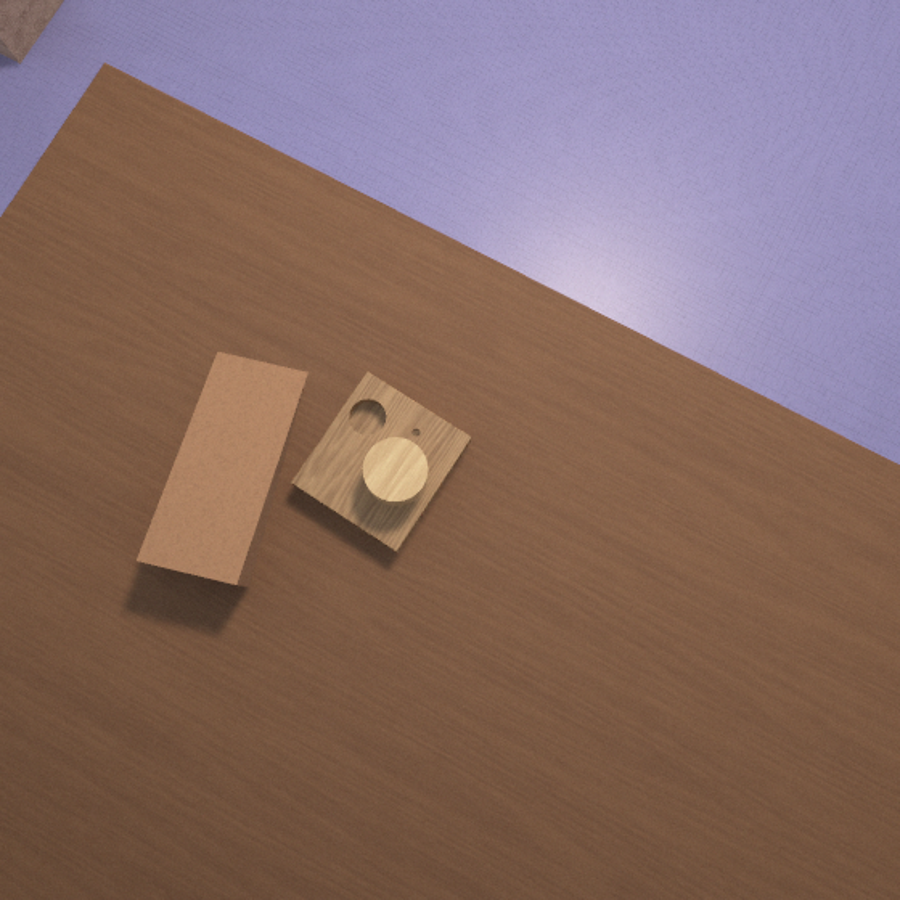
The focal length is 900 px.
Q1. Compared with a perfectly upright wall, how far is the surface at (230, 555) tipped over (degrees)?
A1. 76°.

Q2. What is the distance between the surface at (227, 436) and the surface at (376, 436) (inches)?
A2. 4in.

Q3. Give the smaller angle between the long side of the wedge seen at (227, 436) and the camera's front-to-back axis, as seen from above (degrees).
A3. 13°.

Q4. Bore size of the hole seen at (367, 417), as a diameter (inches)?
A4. 1in.

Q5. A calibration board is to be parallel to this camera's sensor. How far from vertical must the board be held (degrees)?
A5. 79°.

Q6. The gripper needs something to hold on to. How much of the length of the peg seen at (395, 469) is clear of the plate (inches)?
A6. 1in.

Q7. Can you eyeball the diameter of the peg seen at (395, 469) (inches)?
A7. 2in.

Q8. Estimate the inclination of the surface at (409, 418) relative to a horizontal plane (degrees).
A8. 0°.

